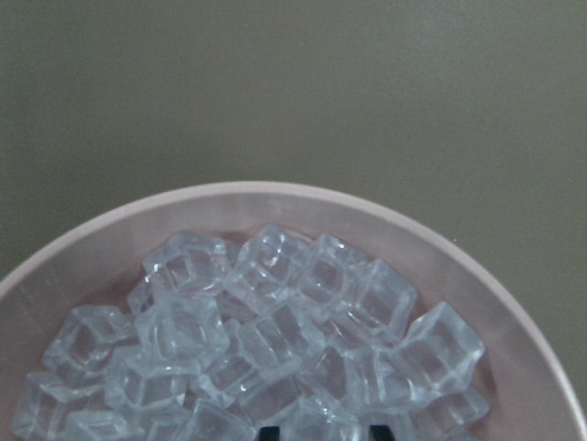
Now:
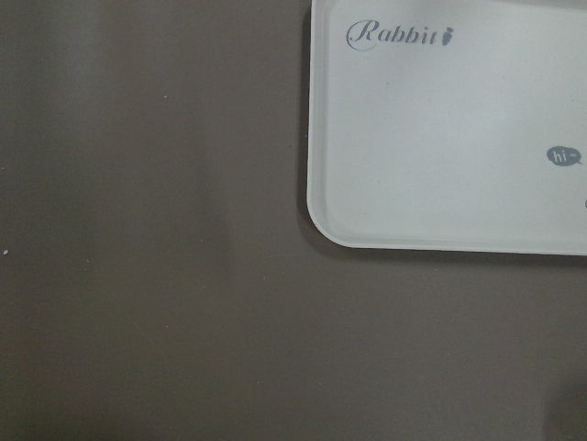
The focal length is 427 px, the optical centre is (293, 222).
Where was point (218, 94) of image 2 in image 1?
out of view
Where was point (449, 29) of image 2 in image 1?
out of view
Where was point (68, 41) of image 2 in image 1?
out of view
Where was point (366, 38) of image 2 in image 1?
out of view
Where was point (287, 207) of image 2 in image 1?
out of view
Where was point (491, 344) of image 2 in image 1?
out of view
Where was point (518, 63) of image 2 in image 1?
out of view
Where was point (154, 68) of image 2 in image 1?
out of view
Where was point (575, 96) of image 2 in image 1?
out of view
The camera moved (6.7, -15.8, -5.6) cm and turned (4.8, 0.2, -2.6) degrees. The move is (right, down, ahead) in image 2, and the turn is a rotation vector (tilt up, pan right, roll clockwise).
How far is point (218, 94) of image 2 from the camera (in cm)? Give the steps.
Match in image 1: out of view, so can't triangulate
Depth by eye ≈ 32.2 cm
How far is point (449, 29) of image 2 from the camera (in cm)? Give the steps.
Match in image 1: out of view, so can't triangulate
Depth by eye ≈ 34.4 cm
